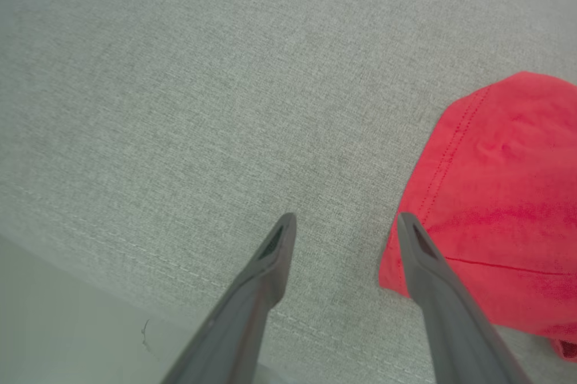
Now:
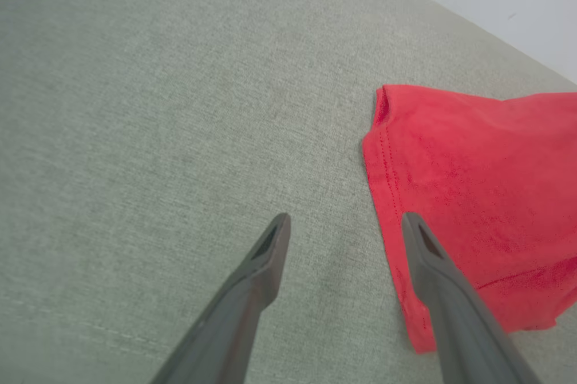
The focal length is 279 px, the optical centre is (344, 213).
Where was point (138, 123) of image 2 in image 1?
[300, 122]
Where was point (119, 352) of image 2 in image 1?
[285, 328]
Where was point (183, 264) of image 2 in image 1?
[338, 257]
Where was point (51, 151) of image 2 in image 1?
[230, 144]
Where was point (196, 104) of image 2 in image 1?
[348, 104]
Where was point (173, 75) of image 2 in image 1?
[328, 75]
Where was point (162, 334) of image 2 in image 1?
[320, 318]
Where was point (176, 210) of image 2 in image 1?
[333, 206]
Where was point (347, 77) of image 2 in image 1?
[488, 78]
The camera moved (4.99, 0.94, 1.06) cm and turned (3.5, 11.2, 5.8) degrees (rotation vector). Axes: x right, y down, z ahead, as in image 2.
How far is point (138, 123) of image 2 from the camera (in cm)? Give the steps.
In image 1: (300, 122)
Lens distortion: too large to triangulate
Estimated depth ≈ 14.8 cm
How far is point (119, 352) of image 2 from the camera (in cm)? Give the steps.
In image 1: (285, 328)
Lens distortion: too large to triangulate
Estimated depth ≈ 11.8 cm
